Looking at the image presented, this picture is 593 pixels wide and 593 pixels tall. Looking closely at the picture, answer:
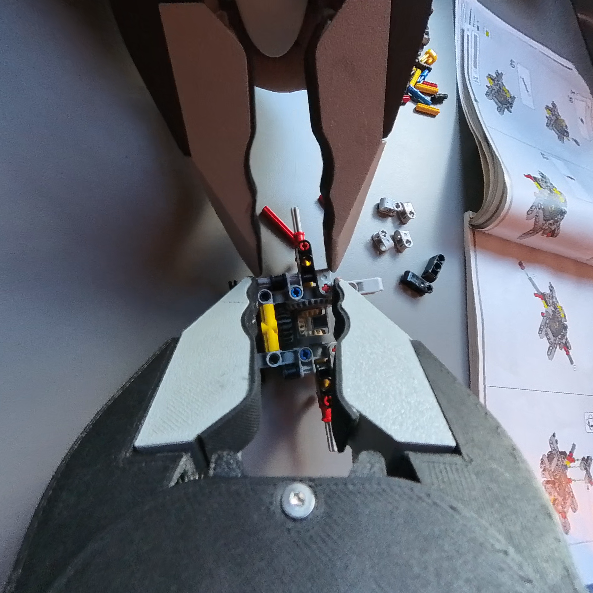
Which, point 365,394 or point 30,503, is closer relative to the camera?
point 365,394

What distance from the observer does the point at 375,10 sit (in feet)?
0.305

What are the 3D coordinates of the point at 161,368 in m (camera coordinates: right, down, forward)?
(-0.039, 0.021, 0.080)

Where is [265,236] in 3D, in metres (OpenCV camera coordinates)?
(-0.019, -0.036, 0.174)

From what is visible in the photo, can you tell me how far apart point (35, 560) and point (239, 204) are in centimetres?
11.4

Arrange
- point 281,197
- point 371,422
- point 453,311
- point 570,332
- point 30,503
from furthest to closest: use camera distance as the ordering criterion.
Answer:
point 570,332 > point 453,311 > point 281,197 > point 30,503 > point 371,422

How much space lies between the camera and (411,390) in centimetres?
7.5

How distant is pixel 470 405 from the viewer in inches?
2.80

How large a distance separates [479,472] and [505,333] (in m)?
0.203

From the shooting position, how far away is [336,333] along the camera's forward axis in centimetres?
11.8

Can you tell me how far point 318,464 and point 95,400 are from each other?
11.9cm

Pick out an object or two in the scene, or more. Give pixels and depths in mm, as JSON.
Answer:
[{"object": "open instruction booklet", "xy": [540, 227], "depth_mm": 216}, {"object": "yellow connector", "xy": [269, 326], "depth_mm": 140}, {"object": "grey tabletop", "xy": [71, 191], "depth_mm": 144}]

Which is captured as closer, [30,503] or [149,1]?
[149,1]

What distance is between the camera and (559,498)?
0.201m

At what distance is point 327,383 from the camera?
143 mm

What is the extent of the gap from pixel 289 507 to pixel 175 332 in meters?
0.116

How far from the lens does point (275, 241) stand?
0.176 meters

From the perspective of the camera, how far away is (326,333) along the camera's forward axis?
0.496ft
